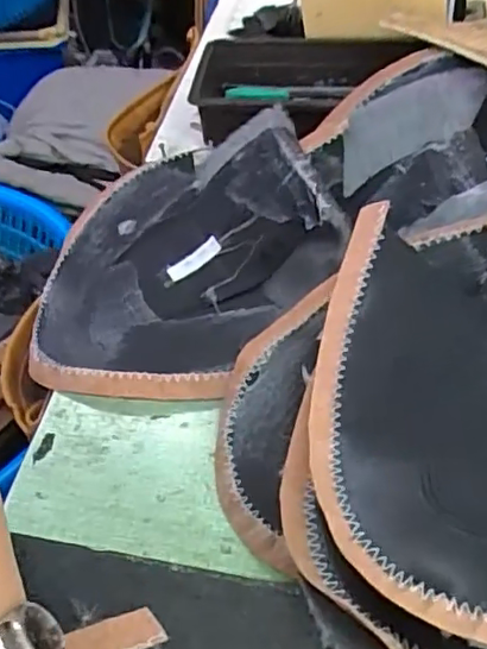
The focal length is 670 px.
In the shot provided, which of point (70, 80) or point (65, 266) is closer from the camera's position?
point (65, 266)

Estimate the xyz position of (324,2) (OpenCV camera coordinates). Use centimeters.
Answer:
(7.7, -31.0, 66.2)

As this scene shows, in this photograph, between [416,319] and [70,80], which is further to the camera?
[70,80]

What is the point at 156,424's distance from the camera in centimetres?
41.5

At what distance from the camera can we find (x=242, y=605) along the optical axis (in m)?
0.312

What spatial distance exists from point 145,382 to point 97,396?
0.105ft

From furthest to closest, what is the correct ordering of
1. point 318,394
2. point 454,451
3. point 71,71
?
point 71,71 → point 318,394 → point 454,451

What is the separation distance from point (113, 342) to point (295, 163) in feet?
0.564

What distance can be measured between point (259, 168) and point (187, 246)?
76mm

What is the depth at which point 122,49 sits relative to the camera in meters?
1.923

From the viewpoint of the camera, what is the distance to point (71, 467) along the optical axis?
39.2 cm

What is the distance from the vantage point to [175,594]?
0.311 metres

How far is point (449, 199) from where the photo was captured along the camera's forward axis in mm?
450

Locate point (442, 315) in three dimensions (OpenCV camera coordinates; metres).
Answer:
(0.109, -0.005, 0.377)

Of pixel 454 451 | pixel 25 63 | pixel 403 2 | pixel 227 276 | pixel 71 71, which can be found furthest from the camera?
pixel 25 63

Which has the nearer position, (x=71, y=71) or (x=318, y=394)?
(x=318, y=394)

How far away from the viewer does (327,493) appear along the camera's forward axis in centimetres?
33.1

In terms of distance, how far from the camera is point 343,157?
536 mm

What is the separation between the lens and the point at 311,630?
30.8 cm

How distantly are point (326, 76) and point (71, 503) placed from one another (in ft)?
1.633

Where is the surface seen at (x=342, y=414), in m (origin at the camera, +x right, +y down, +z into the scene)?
(0.052, 0.048, 0.361)

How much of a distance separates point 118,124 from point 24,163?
35.2cm

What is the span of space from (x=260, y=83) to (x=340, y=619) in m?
0.552
